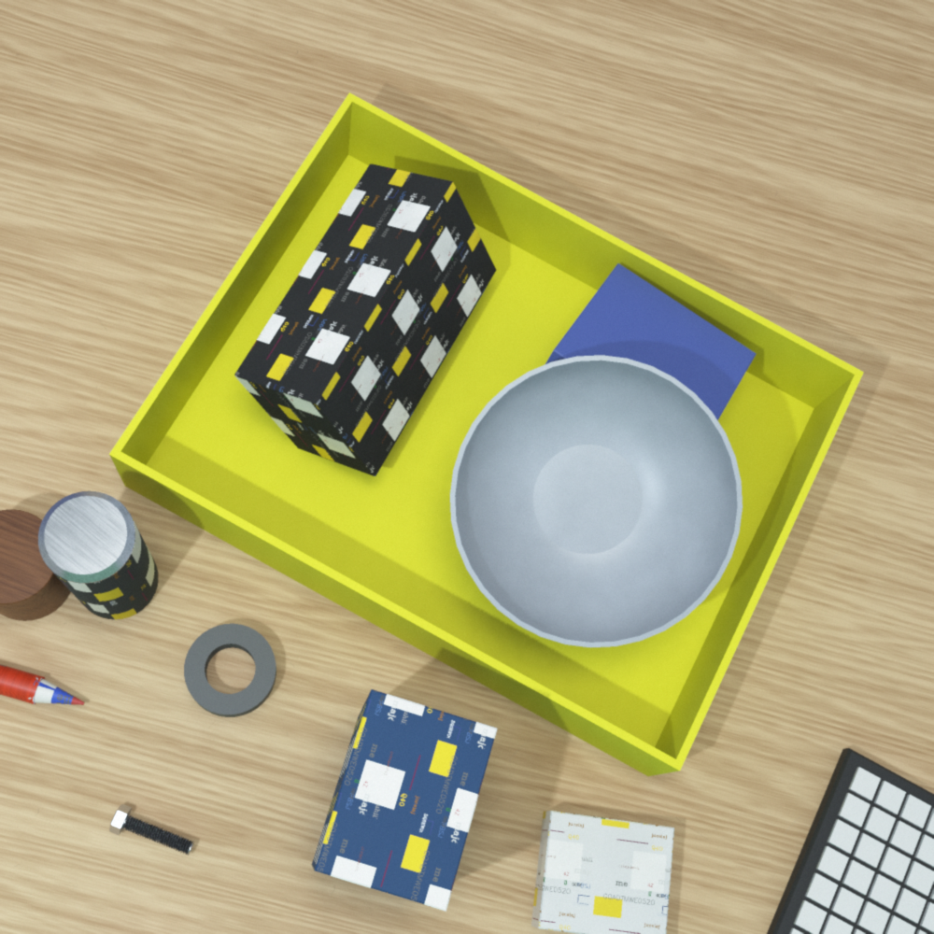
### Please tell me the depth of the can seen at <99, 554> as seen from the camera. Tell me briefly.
The distance from the camera to the can seen at <99, 554> is 71.5 cm.

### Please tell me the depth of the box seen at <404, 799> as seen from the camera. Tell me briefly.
The distance from the camera to the box seen at <404, 799> is 67.2 cm.

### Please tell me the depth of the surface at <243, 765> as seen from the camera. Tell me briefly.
The distance from the camera to the surface at <243, 765> is 82.3 cm.

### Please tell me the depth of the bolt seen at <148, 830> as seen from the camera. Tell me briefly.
The distance from the camera to the bolt seen at <148, 830> is 79.4 cm.

